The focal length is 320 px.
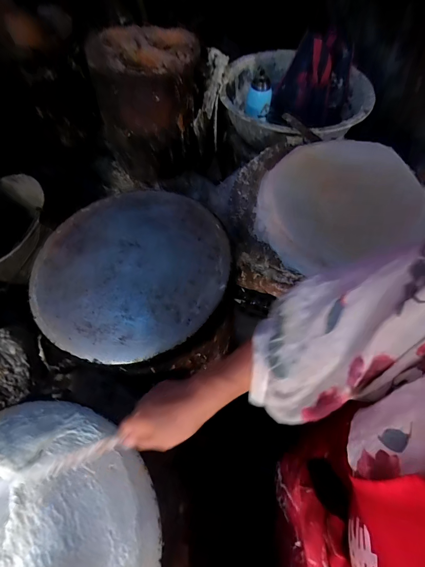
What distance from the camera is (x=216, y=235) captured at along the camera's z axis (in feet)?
2.02

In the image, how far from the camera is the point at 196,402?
382 millimetres

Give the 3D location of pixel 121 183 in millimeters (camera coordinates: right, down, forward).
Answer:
(-353, -387, 1236)

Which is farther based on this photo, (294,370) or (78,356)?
(78,356)

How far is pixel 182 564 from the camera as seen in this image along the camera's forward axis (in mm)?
726

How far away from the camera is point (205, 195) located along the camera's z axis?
118.0 centimetres

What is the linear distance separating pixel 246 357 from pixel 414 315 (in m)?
0.19

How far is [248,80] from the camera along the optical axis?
1.10 metres

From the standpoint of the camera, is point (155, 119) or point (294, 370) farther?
point (155, 119)

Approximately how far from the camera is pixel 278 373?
35.9 cm

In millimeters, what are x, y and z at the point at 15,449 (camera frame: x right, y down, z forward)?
(-275, 232, 444)

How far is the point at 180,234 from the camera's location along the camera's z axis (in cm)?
61.5

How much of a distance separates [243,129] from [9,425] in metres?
0.96

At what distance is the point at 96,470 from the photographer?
441 mm

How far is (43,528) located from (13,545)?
3.6cm

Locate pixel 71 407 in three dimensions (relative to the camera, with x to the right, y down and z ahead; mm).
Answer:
(-217, 191, 490)

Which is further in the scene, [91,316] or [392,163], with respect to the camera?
[392,163]

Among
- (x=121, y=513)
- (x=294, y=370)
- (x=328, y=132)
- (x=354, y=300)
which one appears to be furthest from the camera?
(x=328, y=132)

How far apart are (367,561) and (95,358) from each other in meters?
0.42

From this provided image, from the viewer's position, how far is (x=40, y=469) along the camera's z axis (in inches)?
17.26

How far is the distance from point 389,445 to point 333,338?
0.11m

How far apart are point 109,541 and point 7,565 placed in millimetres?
121

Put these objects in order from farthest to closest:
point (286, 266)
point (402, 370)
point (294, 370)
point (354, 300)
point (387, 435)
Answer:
point (286, 266) > point (294, 370) > point (354, 300) > point (402, 370) > point (387, 435)
